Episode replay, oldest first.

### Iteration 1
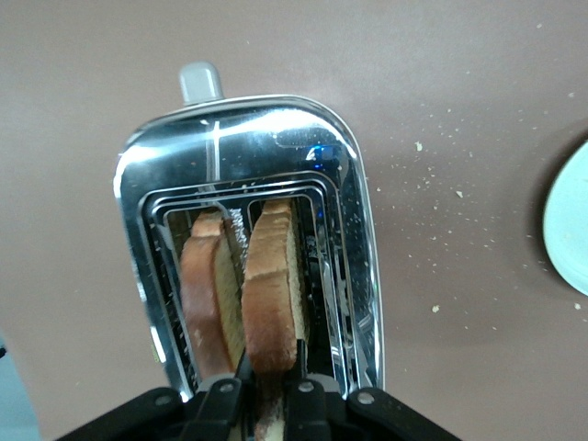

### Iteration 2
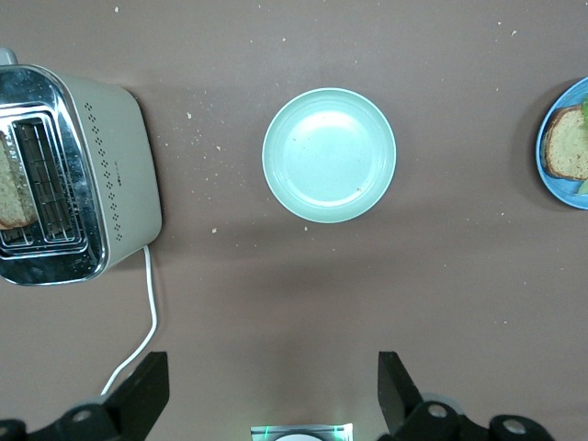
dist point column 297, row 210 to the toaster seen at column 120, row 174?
25.4 cm or so.
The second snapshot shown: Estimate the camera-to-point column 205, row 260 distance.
Maybe 60.2 cm.
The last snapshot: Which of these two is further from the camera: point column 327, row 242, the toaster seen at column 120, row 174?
Point column 327, row 242 sits farther back.
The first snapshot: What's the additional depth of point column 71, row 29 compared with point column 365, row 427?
Depth difference is 25.4 cm.
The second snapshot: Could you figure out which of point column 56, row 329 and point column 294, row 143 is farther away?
Probably point column 56, row 329.
